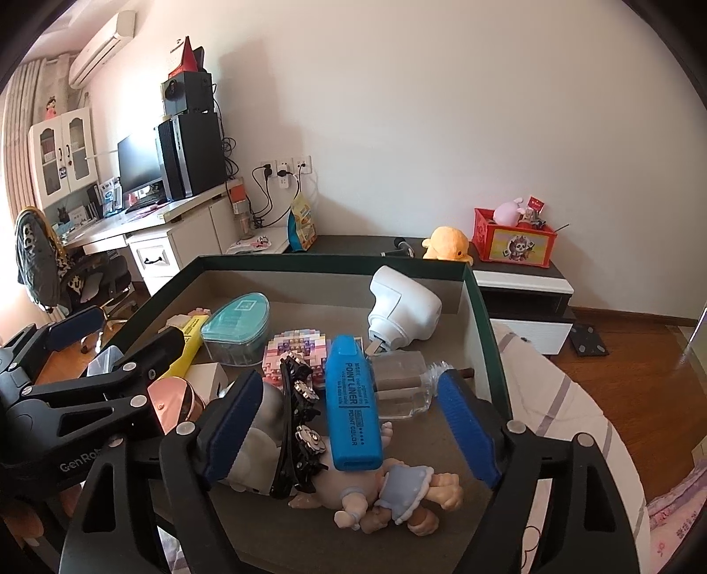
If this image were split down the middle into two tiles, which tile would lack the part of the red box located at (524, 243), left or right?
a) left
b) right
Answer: a
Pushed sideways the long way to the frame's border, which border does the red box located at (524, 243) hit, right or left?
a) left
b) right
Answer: a
